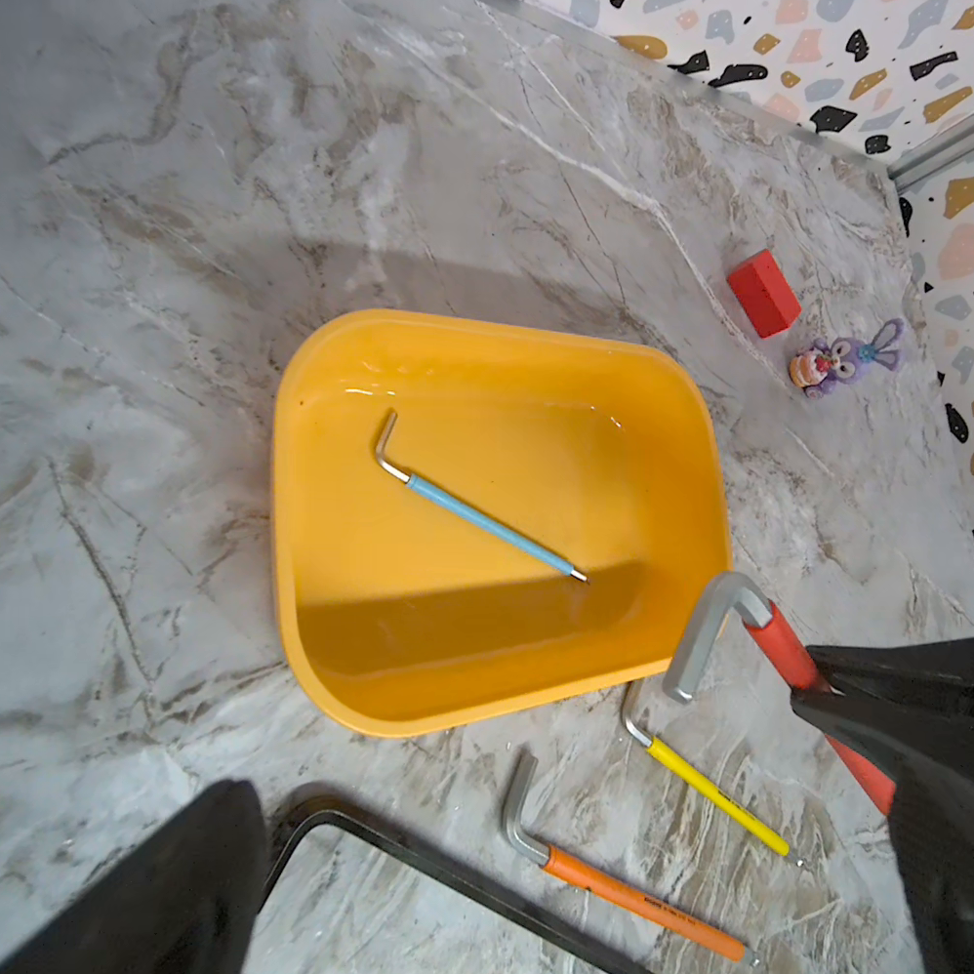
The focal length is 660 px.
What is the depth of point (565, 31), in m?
0.48
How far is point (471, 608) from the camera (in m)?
0.34
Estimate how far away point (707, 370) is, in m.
0.49
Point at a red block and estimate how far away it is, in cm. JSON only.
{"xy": [756, 282], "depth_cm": 51.5}
